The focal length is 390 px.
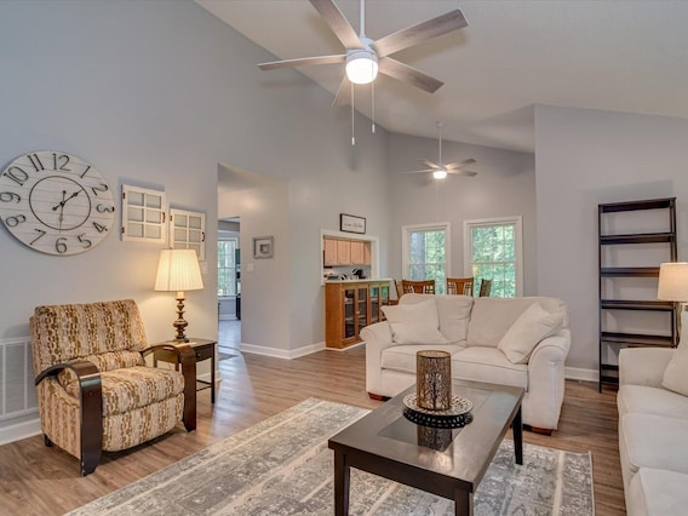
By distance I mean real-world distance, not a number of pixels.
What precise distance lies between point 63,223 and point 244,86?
2599 millimetres

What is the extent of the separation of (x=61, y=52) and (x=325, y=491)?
3.64m

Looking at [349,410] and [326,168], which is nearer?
[349,410]

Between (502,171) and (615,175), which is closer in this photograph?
(615,175)

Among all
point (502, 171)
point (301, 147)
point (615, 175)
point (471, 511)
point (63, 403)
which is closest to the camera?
point (471, 511)

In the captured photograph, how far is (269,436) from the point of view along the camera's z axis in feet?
8.85

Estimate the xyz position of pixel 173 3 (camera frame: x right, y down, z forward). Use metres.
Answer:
(-1.69, -2.53, 3.76)

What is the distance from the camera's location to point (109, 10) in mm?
3231

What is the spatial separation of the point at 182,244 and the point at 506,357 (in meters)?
3.14

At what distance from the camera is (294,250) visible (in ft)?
17.2

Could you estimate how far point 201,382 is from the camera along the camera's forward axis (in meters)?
3.61

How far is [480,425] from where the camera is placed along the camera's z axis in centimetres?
181

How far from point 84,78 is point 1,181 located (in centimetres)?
107

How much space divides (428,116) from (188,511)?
548cm

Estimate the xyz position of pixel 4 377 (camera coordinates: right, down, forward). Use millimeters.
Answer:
(-2387, 838, 2614)

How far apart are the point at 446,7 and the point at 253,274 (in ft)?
12.9

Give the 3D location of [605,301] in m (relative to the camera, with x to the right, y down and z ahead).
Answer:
(2.62, 0.43, 3.98)

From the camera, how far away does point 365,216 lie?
6.80 metres

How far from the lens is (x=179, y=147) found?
380cm

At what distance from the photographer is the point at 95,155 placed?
3.13 meters

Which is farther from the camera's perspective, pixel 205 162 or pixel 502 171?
pixel 502 171

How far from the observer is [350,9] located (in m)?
3.45

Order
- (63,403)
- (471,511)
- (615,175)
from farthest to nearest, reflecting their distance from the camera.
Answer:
(615,175)
(63,403)
(471,511)
